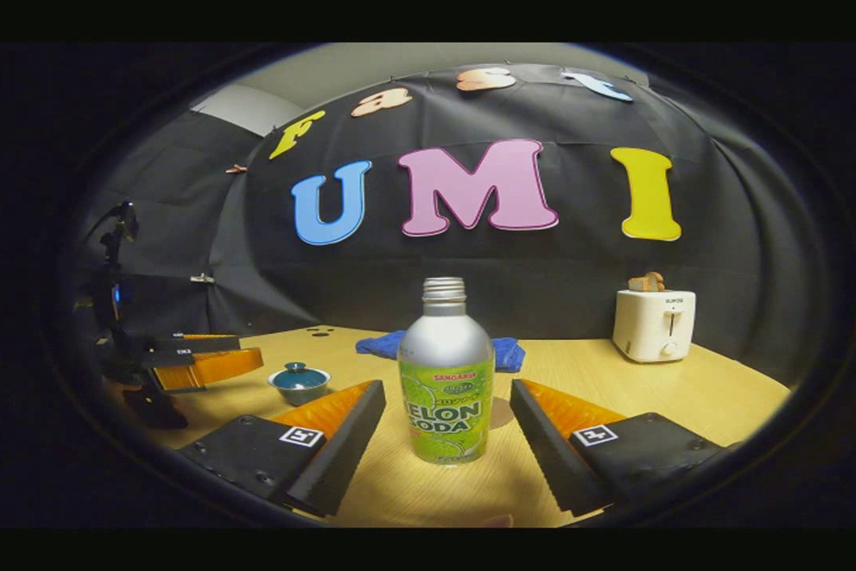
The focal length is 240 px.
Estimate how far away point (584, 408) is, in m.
0.096
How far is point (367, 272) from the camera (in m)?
0.690
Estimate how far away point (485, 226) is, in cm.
56.2
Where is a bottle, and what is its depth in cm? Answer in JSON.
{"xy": [444, 350], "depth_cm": 15.3}
